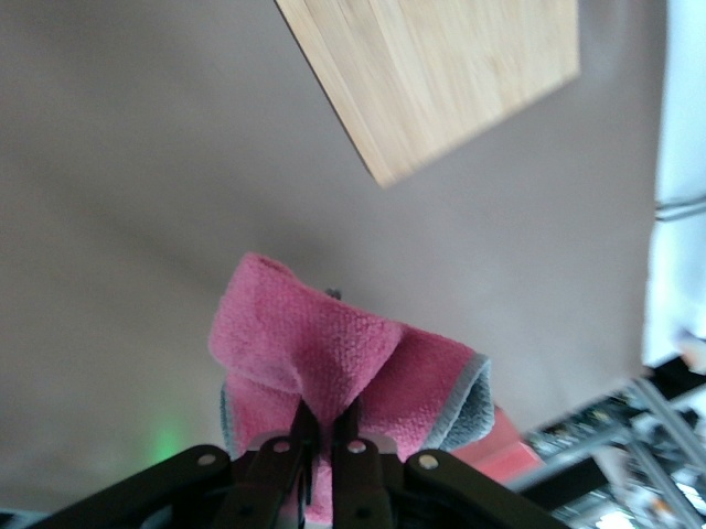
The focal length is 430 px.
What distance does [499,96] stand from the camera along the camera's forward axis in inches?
17.33

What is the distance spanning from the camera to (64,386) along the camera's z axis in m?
0.554

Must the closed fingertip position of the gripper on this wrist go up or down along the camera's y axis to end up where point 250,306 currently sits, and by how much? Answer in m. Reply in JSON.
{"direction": "up", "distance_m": 0.048}

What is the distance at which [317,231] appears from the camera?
50.1 cm

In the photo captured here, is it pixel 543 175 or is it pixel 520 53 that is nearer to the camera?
pixel 520 53

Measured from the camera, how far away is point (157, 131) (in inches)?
14.56

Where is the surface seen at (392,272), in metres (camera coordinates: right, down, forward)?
(0.049, 0.005, 0.590)

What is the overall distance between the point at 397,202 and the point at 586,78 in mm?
244

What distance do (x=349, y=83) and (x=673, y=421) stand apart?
122.2 centimetres

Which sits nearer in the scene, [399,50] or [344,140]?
[399,50]

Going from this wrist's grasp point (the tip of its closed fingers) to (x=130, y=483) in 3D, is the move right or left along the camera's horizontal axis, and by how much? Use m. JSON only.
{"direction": "left", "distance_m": 0.043}

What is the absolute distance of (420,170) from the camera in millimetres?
484

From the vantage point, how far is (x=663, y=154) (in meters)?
0.589

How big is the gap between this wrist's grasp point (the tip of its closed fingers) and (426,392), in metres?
0.040

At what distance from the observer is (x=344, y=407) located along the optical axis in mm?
149

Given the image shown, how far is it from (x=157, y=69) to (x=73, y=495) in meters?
0.777

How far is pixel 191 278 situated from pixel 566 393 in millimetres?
1056

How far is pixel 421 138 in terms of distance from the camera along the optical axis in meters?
0.448

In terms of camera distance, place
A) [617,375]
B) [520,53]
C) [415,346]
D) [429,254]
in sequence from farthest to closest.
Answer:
[617,375] > [429,254] > [520,53] > [415,346]

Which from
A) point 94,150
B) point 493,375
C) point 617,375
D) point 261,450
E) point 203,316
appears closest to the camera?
point 261,450

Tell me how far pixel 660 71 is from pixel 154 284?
0.628 metres

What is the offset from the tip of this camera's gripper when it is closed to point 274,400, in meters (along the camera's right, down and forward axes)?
(-0.022, -0.011, 0.001)

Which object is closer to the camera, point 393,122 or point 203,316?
point 393,122

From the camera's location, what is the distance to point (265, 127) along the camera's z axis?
396 millimetres

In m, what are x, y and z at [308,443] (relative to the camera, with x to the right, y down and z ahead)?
(-0.014, 0.051, 0.124)

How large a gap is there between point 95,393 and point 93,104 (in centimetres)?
41.6

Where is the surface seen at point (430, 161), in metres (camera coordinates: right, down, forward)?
(0.083, -0.121, 0.478)
